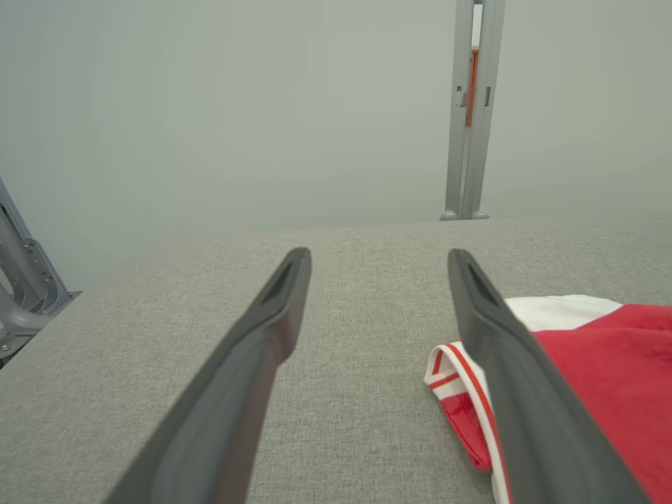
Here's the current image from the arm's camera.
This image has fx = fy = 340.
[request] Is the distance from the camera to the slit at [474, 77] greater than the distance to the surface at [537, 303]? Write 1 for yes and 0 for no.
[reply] 1
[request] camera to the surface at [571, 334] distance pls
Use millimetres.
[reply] 199 millimetres
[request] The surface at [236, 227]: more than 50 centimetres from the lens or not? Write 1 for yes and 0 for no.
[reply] 1
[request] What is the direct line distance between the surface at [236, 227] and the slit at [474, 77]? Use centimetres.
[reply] 59.7 centimetres
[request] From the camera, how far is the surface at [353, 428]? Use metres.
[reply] 0.217 metres
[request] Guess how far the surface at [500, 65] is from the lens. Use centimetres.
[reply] 59.2 centimetres
